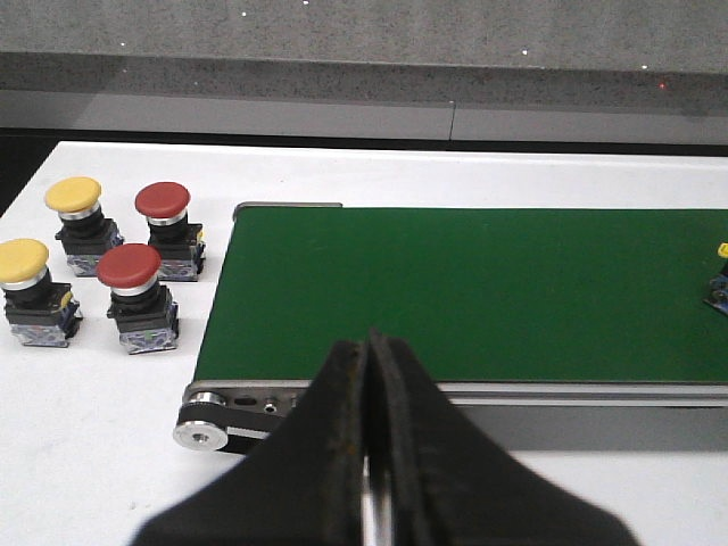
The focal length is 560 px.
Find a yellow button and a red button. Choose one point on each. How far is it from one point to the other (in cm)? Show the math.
Yellow button: at (74, 193), depth ≈ 40.5 cm
Red button: at (127, 266), depth ≈ 34.9 cm
Gap in the image plane ≈ 8.0 cm
Depth gap = 40.5 - 34.9 = 5.6 cm
Straight-line distance = √(gap in the image plane² + depth gap²) = √(8.0² + 5.6²) = 9.8 cm
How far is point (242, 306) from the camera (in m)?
0.337
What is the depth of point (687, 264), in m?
0.369
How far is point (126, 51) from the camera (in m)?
0.533
